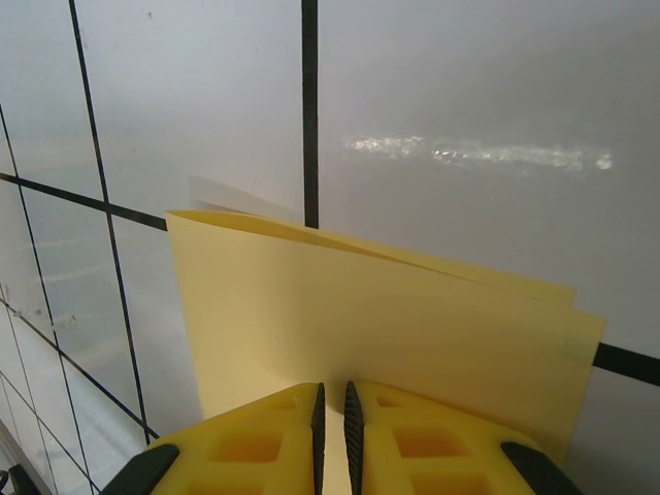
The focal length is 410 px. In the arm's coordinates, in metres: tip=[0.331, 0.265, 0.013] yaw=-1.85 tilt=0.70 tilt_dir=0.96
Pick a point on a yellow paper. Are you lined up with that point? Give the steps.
Yellow paper: pixel (283, 311)
Going straight down, the gripper lands at: (341, 399)
Gap right in the image ≈ -0.017 m
Gap up in the image ≈ 0.019 m
Image right, in the arm's axes = (cos(yaw), sin(yaw)) = (cos(-1.85), sin(-1.85)) = (-0.276, -0.961)
Image up, in the arm's axes = (-sin(yaw), cos(yaw)) = (0.961, -0.276)
Move = gap right × image right + gap up × image up = -0.017 × (-0.276, -0.961) + 0.019 × (0.961, -0.276) = (0.023, 0.011) m
Goal = tip + move = (0.331, 0.265) + (0.023, 0.011) = (0.354, 0.276) m
Distance to move = √(0.023² + 0.011²) = 0.025 m
Lined up (within 0.02 m)? 0.025 ≥ 0.02, so no
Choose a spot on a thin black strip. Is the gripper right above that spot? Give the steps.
Thin black strip: pixel (310, 118)
Going straight down, the gripper lands at: (341, 399)
Gap right in the image ≈ -0.006 m
Gap up in the image ≈ 0.063 m
Image right, in the arm's axes = (cos(yaw), sin(yaw)) = (cos(-1.85), sin(-1.85)) = (-0.276, -0.961)
Image up, in the arm's axes = (-sin(yaw), cos(yaw)) = (0.961, -0.276)
Move = gap right × image right + gap up × image up = -0.006 × (-0.276, -0.961) + 0.063 × (0.961, -0.276) = (0.062, -0.012) m
Goal = tip + move = (0.331, 0.265) + (0.062, -0.012) = (0.393, 0.253) m
Distance to move = √(0.062² + (-0.012)²) = 0.063 m
Lined up (within 0.02 m)? 0.063 ≥ 0.02, so no
